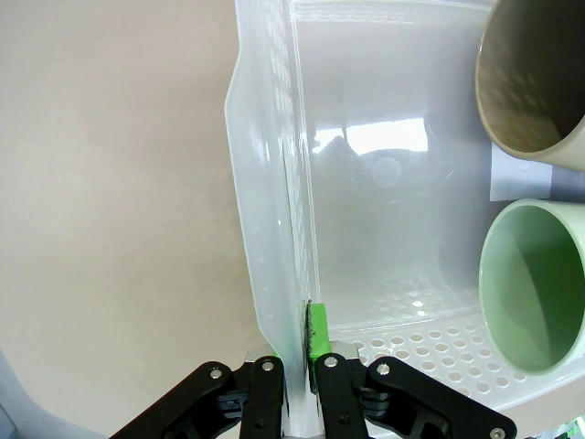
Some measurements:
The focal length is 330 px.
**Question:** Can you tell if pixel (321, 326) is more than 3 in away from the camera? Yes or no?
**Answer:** Yes.

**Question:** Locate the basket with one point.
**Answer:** (266, 230)

